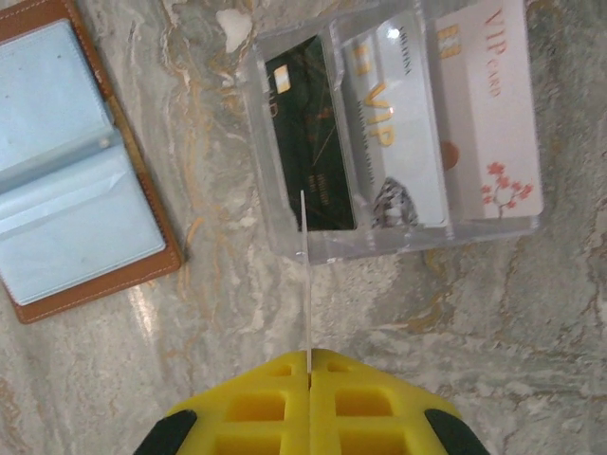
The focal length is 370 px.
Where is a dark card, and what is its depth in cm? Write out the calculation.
Position in the image: (300, 100)
Opposite edges: (291, 50), (325, 229)
Size in pixels = √((325 - 291)² + (229 - 50)²) = 182 px
Actual size ≈ 8.4 cm
Distance = focal length × actual size / size in pixels = 370 × 8.4 / 182 = 17.1 cm
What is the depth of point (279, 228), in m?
0.214
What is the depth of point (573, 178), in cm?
21.0
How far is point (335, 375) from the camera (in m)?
0.075
